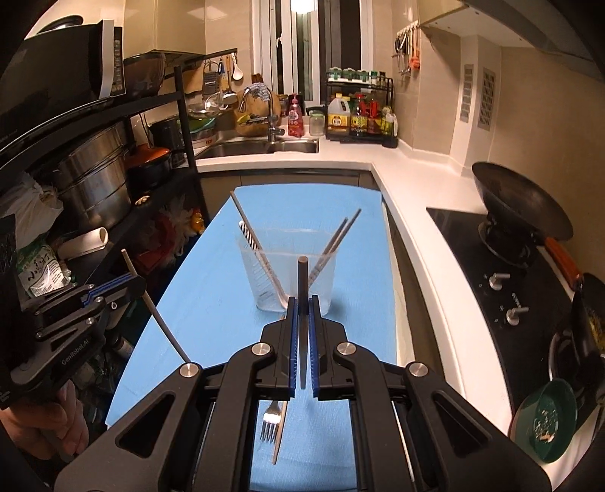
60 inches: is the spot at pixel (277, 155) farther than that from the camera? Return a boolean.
false
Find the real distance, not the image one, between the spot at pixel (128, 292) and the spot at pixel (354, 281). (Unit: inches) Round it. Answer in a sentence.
The spot at pixel (128, 292) and the spot at pixel (354, 281) are 16 inches apart.
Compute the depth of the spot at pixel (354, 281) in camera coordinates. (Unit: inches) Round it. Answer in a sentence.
The camera's distance to the spot at pixel (354, 281) comes out to 19 inches.
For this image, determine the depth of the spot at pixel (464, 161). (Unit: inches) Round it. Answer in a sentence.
In this image, the depth of the spot at pixel (464, 161) is roughly 32 inches.
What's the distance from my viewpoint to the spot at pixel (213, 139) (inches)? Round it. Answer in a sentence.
From the viewpoint of this photo, the spot at pixel (213, 139) is 52 inches away.
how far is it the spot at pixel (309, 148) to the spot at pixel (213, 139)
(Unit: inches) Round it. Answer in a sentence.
The direct distance between the spot at pixel (309, 148) and the spot at pixel (213, 139) works out to 26 inches.
